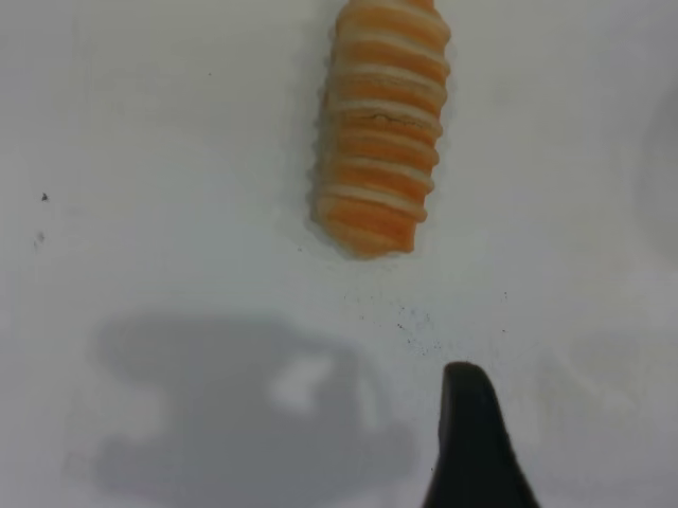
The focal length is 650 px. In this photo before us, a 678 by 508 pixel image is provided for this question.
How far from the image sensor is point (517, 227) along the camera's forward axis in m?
0.370

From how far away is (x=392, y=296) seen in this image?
0.351 m

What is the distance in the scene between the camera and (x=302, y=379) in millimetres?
335

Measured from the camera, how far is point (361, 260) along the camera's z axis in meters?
0.351

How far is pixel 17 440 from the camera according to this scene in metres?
0.307

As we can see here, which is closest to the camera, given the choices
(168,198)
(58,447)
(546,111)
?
(58,447)

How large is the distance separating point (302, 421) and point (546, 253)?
6.54 inches

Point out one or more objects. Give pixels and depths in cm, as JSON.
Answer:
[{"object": "bread", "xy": [384, 121], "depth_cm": 32.1}]

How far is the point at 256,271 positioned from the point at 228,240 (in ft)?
0.072

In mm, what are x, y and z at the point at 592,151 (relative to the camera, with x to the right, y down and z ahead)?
(145, -65, 386)

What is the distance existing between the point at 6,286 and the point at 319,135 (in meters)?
0.175

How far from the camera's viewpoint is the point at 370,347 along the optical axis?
34.4 centimetres

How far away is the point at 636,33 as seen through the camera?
40.4 cm

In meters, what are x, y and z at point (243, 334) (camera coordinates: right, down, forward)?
(-0.053, 0.038, 0.333)

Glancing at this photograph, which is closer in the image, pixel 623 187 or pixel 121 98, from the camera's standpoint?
pixel 121 98

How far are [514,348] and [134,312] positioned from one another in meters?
0.203

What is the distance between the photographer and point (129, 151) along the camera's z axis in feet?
1.105

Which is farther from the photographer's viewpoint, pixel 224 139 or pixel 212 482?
pixel 224 139
